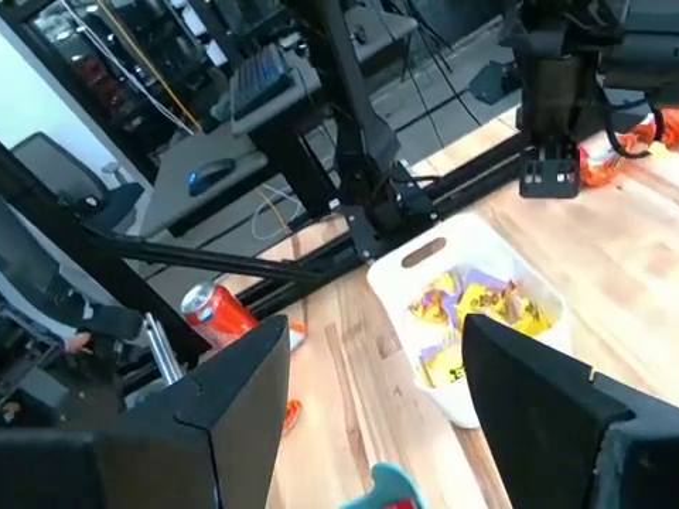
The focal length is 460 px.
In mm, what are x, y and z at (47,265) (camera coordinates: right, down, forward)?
(-1138, 41, 1775)

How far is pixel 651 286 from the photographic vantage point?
42.6 centimetres

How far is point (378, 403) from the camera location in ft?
1.585

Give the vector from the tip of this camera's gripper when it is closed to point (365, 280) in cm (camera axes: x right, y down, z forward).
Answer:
(2.6, 1.8, 53.6)

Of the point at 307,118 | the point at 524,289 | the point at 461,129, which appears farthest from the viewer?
the point at 461,129

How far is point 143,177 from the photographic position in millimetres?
3379

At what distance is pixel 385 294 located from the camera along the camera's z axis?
0.527m

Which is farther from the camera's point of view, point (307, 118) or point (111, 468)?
point (307, 118)

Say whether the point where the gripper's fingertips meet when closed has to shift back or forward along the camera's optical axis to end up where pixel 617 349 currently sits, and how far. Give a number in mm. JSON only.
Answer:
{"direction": "forward", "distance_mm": 291}

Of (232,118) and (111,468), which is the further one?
(232,118)

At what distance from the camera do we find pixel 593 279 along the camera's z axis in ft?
1.517

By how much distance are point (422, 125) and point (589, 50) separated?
8.364 ft

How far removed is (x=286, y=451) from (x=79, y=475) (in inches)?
19.72

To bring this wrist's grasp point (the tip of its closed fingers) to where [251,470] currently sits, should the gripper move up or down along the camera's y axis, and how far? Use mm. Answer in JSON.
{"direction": "down", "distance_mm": 17}

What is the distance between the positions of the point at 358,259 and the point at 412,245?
0.498 feet

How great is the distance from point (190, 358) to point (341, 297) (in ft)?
0.858

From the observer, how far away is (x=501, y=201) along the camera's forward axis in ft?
2.039

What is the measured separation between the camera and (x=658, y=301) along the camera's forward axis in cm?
41.2

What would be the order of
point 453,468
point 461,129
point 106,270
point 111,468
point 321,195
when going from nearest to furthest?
point 111,468, point 453,468, point 106,270, point 321,195, point 461,129

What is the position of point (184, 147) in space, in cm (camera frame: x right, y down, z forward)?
(-48.9, -33.8, 144.8)

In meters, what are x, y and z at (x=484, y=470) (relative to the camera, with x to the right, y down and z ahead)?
(0.122, 0.181, 0.382)

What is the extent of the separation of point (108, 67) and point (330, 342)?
11.323 feet

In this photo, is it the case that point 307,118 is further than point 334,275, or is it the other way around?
point 307,118

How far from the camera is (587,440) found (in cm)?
6.1

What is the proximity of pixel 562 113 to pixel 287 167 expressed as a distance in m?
0.713

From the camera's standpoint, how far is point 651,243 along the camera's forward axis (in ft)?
1.505

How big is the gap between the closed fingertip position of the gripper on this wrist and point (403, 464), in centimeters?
36.0
